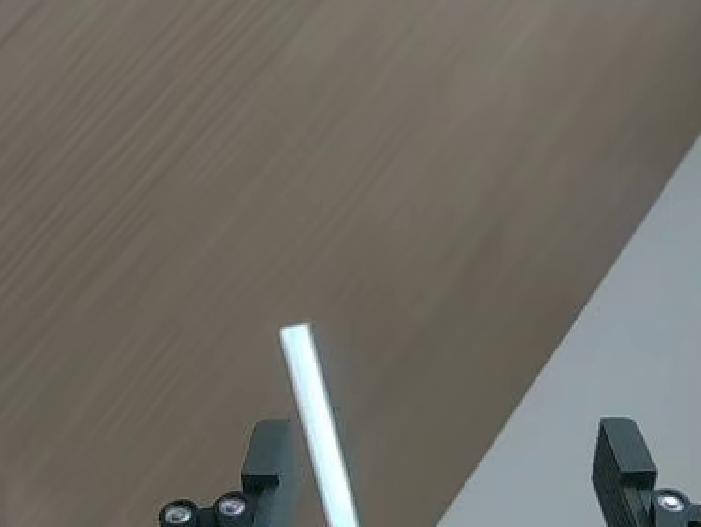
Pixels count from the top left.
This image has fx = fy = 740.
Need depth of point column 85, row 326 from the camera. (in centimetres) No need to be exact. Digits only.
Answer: 34
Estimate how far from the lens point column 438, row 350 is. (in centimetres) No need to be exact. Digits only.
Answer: 60
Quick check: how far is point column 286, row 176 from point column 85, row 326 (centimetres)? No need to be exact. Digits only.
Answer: 12
